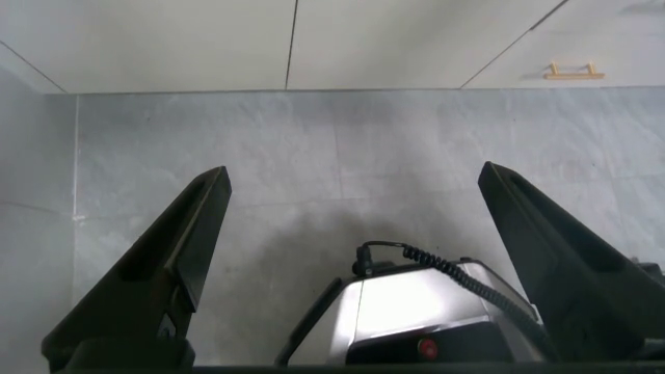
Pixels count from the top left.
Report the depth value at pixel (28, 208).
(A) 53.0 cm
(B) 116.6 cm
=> (A) 53.0 cm
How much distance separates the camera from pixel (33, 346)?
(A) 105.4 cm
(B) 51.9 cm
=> (B) 51.9 cm
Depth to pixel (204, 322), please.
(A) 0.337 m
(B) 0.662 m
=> (B) 0.662 m
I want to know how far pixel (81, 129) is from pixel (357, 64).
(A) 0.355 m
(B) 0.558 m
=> (B) 0.558 m
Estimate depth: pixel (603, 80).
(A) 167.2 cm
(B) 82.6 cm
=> (B) 82.6 cm
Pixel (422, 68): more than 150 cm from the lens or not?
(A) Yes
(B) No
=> (B) No
